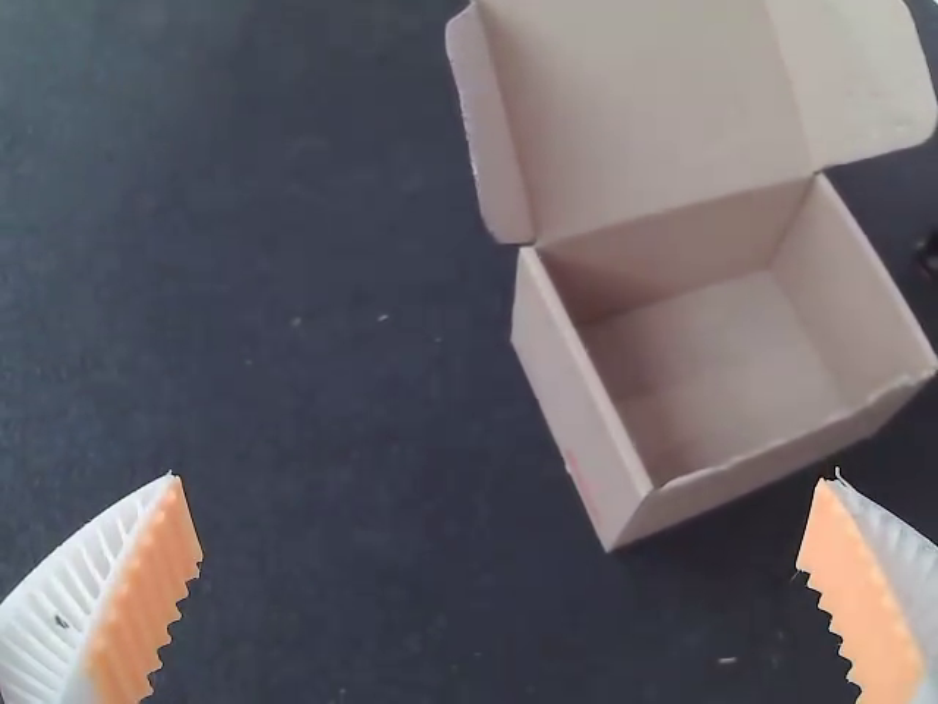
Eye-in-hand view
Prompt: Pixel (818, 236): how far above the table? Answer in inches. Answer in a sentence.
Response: It's 2.5in up.

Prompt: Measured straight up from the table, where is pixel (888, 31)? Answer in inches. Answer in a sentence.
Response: Its height is 7.1in.

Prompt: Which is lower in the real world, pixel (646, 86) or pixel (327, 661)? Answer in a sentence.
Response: It's pixel (327, 661).

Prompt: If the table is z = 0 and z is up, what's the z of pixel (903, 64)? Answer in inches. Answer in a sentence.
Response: Its height is 6.7in.

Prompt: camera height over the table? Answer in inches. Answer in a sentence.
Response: The camera is at 15.0in.

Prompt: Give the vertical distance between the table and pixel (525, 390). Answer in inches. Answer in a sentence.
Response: It's 0.0in up.

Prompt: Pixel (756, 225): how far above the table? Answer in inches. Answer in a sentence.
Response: Its height is 2.4in.

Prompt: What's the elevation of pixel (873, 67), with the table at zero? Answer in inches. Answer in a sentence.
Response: It's 6.3in up.

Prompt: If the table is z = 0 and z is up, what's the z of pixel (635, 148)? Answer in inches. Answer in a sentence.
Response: It's 4.6in up.

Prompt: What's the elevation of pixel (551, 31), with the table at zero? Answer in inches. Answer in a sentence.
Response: It's 6.2in up.

